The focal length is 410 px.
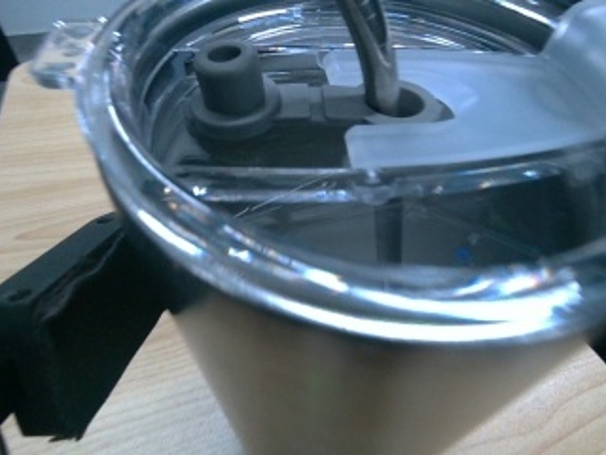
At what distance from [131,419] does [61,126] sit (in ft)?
0.739

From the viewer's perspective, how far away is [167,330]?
0.687 ft

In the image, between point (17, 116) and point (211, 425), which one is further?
point (17, 116)

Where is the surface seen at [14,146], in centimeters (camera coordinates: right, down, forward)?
(-19.7, -5.5, 29.6)

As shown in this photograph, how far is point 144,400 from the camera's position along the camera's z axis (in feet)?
0.620

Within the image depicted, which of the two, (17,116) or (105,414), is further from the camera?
(17,116)

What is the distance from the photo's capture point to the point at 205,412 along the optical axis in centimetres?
18.5

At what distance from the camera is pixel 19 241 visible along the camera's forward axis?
245 millimetres

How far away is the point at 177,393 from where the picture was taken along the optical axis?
7.51 inches

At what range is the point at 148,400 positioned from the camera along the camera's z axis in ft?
0.620

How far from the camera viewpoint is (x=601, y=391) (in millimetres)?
187

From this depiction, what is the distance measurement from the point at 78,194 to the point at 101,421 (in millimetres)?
145

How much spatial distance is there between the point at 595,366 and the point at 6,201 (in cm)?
34.6

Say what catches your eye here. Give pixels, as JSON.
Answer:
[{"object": "metal straw", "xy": [368, 42]}, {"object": "clear lid", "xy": [406, 190]}, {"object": "steel tumbler", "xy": [358, 380]}]

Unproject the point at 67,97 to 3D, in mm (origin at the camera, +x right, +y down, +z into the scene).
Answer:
(-182, -101, 332)

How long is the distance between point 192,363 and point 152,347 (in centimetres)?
2.2

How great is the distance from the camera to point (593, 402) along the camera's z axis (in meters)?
0.184
